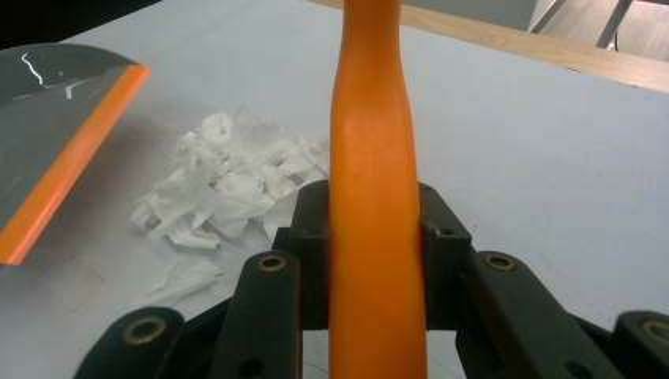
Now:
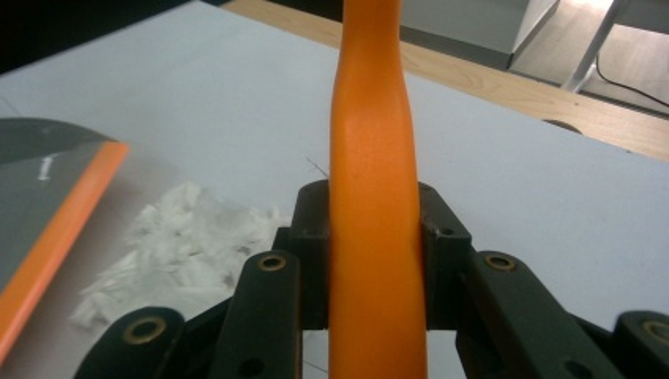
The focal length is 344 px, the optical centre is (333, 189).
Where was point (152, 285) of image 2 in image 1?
[197, 190]
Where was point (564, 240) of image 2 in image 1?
[569, 160]
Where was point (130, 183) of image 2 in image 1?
[168, 126]
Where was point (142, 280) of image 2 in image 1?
[189, 184]
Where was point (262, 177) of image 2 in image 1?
[287, 117]
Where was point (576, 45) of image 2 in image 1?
[593, 25]
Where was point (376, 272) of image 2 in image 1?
moved
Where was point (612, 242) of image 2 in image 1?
[616, 160]
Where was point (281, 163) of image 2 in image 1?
[304, 106]
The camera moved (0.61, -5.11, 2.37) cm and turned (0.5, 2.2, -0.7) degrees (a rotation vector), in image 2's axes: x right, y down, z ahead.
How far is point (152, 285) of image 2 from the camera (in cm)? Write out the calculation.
Same point in image 1: (197, 190)
Lens distortion: small
With the camera's turn undone = (197, 190) rotated by (-0.5, -2.2, 0.7) degrees = (181, 191)
Shift in y = 191 - 285 = -94 px
Pixels from centre = 191 - 189 = 2 px
Depth = (focal length * move down - pixels from centre * move ahead) / shift = (344 * (-5.11) - 2 * 2.37) / (-94) = (-1757.84 - 4.74) / (-94) = -1762.58 / (-94) = 18.8 cm
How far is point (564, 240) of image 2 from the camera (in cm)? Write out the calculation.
Same point in image 1: (569, 160)
Lens distortion: small
With the camera's turn undone = (569, 160) rotated by (-0.5, -2.2, 0.7) degrees = (550, 166)
Shift in y = 166 - 240 = -74 px
Pixels from centre = 166 - 189 = -23 px
Depth = (focal length * move down - pixels from centre * move ahead) / shift = (344 * (-5.11) - (-23) * 2.37) / (-74) = (-1757.84 - (-54.51)) / (-74) = -1703.33 / (-74) = 23.0 cm
